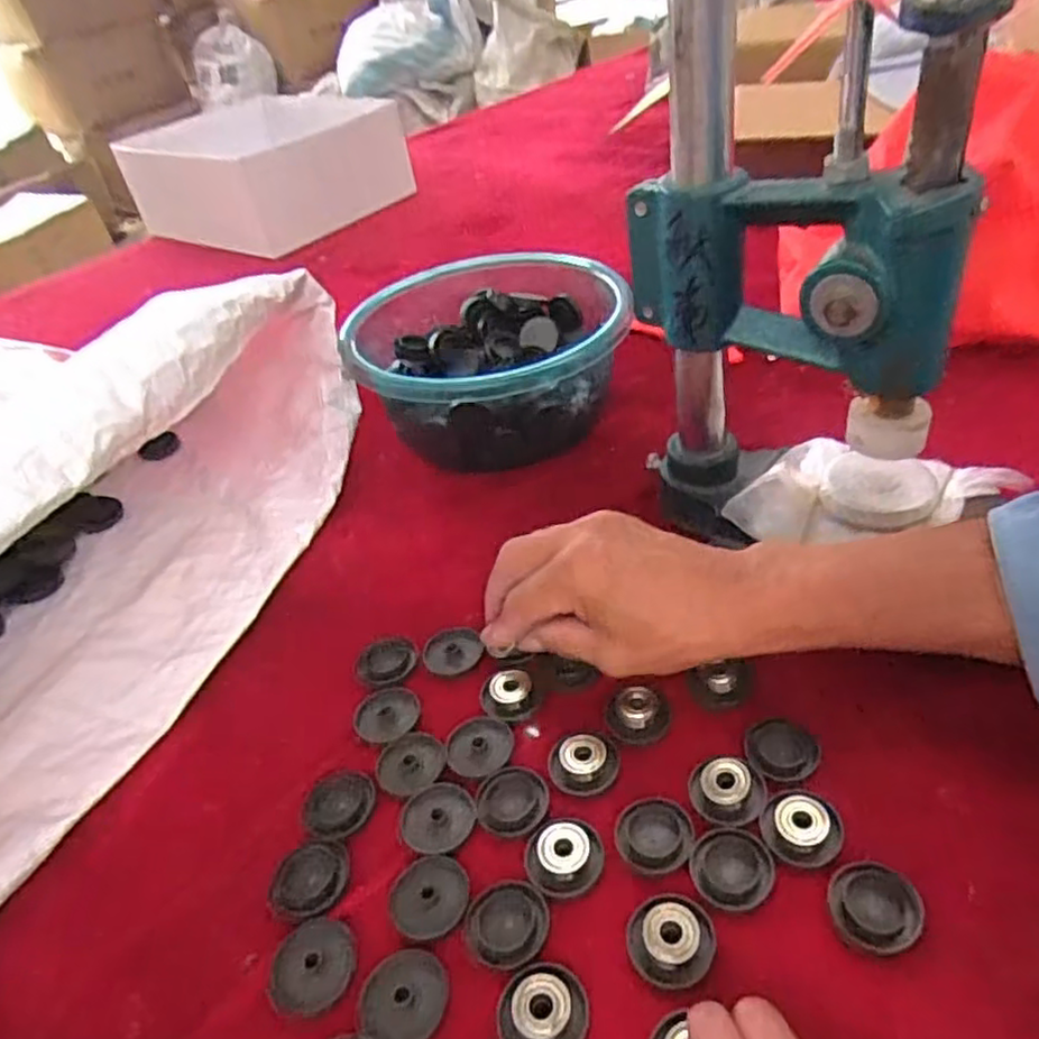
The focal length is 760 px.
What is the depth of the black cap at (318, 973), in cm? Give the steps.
Opposite edges: (313, 919), (313, 1017)
Real size ≈ 3.9 cm
Size in the image = 1017 − 919 = 98 px
Distance from the camera = focal length × real size ÷ size in the image = 760 × 3.9 ÷ 98 = 30.2 cm
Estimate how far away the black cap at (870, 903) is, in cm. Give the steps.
Opposite edges: (828, 906), (924, 907)
Real size ≈ 3.8 cm
Size in the image = √((924 − 828)² + (907 − 906)²) = 96 px
Distance from the camera = focal length × real size ÷ size in the image = 760 × 3.8 ÷ 96 = 30.1 cm
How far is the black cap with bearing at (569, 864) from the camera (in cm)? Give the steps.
Opposite edges: (563, 819), (563, 900)
Real size ≈ 3.4 cm
Size in the image = 900 − 819 = 81 px
Distance from the camera = focal length × real size ÷ size in the image = 760 × 3.4 ÷ 81 = 31.9 cm
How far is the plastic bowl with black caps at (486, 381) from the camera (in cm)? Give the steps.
Opposite edges: (338, 335), (626, 335)
Real size ≈ 22.0 cm
Size in the image = 626 − 338 = 288 px
Distance from the camera = focal length × real size ÷ size in the image = 760 × 22.0 ÷ 288 = 58.1 cm
